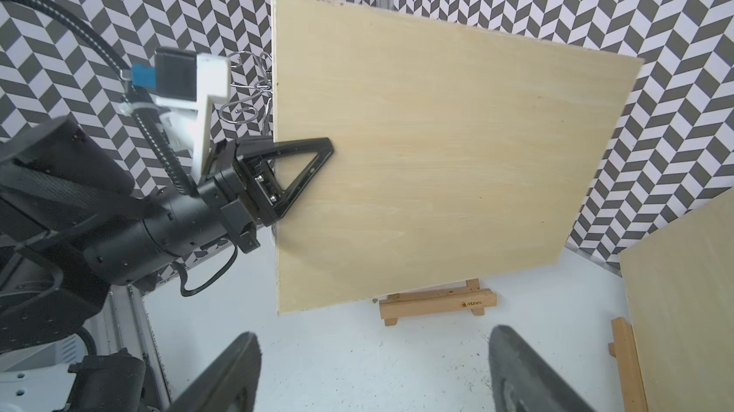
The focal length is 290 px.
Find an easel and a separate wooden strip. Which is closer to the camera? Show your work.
Easel: pixel (473, 298), depth: about 48.6 cm
Separate wooden strip: pixel (635, 405), depth: about 35.9 cm
Comparison: 35.9 < 48.6
Answer: separate wooden strip
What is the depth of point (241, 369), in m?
0.080
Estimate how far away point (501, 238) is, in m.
0.381
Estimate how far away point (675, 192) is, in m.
0.460
